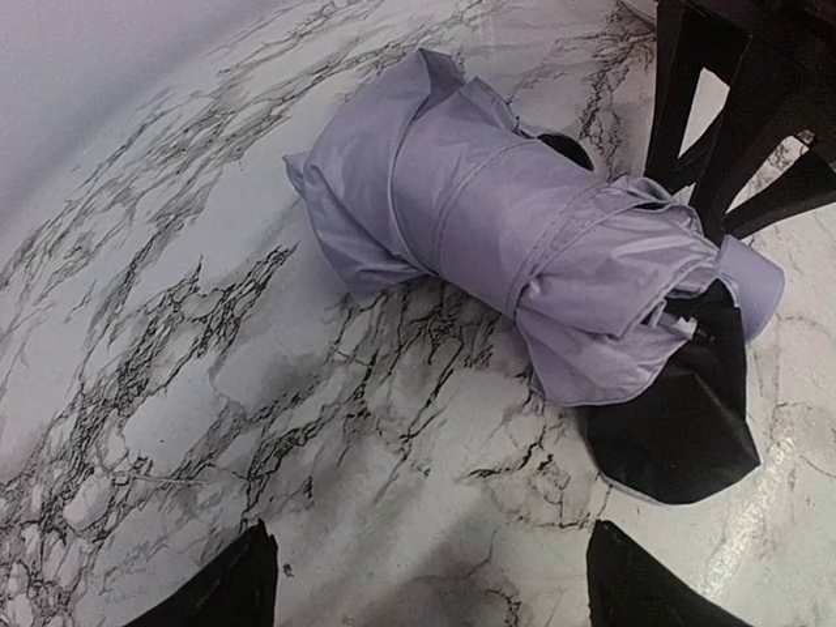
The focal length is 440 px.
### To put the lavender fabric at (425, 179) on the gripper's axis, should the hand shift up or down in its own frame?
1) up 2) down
1

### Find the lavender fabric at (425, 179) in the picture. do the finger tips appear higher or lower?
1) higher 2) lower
2

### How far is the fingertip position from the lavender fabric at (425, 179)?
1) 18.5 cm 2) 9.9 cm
2

